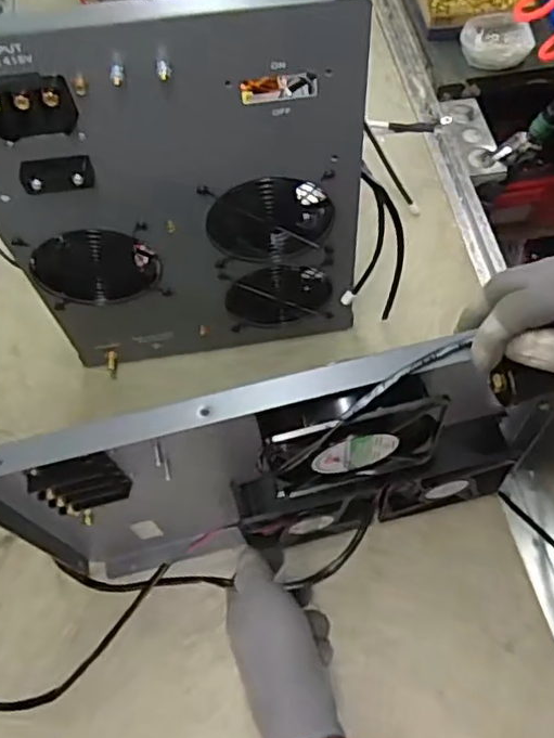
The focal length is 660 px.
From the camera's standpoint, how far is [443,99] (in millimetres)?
933

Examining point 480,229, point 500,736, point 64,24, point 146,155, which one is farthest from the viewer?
point 480,229

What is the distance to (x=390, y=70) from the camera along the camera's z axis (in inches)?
38.15

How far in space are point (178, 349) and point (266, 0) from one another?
0.434m

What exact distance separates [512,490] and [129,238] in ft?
1.469

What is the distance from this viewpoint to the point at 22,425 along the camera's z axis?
0.753 meters

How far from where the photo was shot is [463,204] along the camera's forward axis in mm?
850

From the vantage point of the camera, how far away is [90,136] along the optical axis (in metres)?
0.474

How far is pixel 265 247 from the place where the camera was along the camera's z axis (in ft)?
2.005

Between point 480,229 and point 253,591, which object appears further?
point 480,229

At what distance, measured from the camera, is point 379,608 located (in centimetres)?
64.7

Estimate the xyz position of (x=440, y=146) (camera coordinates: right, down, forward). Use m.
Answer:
(0.231, -0.314, 0.896)

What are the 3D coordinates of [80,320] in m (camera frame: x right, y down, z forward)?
(-0.197, -0.052, 0.678)

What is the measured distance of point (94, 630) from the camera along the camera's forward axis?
65.6cm

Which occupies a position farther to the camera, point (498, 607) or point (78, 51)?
point (498, 607)

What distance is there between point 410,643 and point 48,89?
55.3cm

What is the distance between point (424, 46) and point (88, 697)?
0.952 m

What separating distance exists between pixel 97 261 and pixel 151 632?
0.341 m

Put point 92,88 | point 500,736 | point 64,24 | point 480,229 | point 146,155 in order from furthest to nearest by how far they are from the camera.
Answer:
point 480,229, point 500,736, point 146,155, point 92,88, point 64,24

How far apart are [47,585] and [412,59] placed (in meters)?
0.871

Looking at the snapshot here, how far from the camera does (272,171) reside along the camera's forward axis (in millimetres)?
523

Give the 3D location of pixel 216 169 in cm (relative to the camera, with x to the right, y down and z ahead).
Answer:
(-4.8, -16.0, 51.6)

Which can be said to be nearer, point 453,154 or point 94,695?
point 94,695
